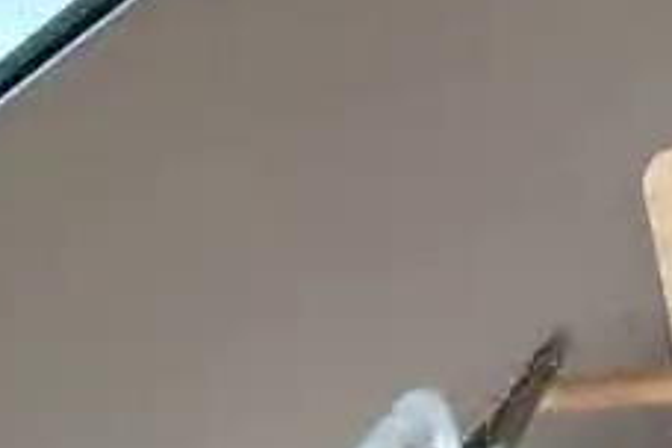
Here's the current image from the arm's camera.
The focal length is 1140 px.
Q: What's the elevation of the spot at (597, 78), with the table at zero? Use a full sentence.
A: Measured up from the table, the spot at (597, 78) is at 0.0 cm.
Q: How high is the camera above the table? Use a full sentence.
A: The lens's height over the table is 47.2 cm.
